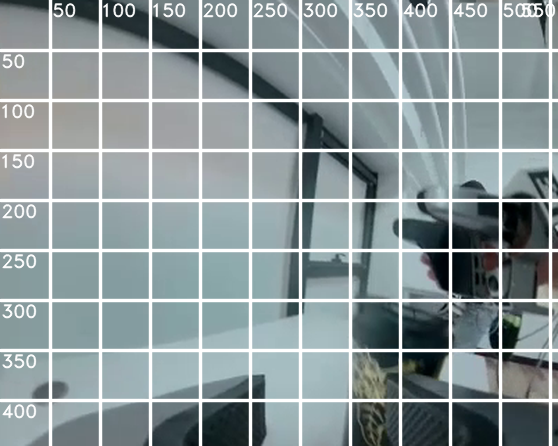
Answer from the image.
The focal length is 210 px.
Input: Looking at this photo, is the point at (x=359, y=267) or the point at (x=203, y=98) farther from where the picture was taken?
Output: The point at (x=359, y=267)
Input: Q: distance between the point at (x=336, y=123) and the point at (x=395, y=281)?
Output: 1.39 meters
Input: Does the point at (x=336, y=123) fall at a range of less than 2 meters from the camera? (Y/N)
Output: Y
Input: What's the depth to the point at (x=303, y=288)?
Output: 1.16 meters
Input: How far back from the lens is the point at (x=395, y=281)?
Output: 1.64 meters
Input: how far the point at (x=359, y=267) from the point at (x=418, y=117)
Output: 1.29 meters
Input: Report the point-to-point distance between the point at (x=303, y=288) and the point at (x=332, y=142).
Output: 1.00 meters
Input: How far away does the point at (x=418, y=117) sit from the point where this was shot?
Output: 1.27 meters
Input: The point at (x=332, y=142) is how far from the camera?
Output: 1.40 meters
